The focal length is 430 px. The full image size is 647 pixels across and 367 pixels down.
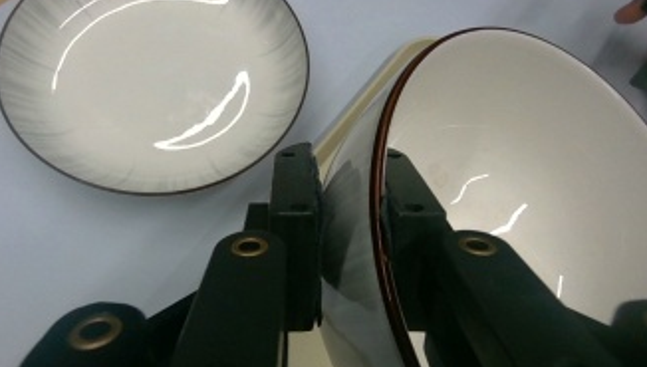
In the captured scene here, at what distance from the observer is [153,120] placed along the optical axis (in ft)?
0.883

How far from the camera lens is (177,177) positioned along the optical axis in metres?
0.247

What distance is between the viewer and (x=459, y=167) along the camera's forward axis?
13.2cm

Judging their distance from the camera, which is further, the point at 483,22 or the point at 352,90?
the point at 483,22

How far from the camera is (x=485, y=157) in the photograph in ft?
0.424

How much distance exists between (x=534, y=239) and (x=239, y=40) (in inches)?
9.24

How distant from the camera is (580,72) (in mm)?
112

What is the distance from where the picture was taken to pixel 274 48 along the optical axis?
0.289m

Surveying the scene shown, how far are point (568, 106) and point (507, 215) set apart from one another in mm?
36

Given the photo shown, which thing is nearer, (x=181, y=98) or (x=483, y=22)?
(x=181, y=98)

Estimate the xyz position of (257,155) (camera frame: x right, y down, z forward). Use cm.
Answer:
(-3.8, -1.6, 24.6)

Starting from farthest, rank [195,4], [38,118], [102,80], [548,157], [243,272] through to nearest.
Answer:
[195,4] > [102,80] > [38,118] > [548,157] > [243,272]

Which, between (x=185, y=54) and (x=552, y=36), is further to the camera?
(x=552, y=36)

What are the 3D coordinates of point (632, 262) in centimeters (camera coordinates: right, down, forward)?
(8.1, 2.1, 11.5)

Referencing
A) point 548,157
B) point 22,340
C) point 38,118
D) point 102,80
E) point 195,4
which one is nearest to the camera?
point 548,157

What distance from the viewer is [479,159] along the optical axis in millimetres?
130

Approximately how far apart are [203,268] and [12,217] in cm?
11.3

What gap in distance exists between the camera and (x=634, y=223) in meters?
0.115

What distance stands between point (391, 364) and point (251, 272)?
29 millimetres

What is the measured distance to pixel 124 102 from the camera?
0.888 ft

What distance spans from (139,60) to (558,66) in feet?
0.840

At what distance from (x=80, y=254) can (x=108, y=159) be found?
2.23 inches

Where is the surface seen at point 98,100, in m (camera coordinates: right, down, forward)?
(-0.142, -0.053, 0.267)
